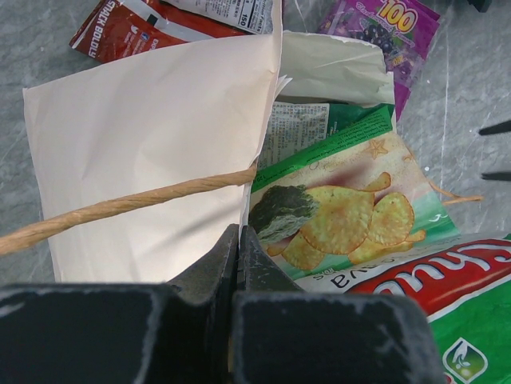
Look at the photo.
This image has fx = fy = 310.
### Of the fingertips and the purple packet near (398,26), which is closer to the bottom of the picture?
The fingertips are nearer the bottom of the picture than the purple packet near (398,26).

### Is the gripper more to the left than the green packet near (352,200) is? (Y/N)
Y

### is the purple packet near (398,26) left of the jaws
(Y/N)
N

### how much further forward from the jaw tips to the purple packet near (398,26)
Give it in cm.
Around 33.7 centimetres to go.

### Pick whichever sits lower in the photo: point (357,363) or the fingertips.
In the photo, point (357,363) appears lower than the fingertips.

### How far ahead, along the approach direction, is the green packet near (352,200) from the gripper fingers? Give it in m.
About 0.092 metres.

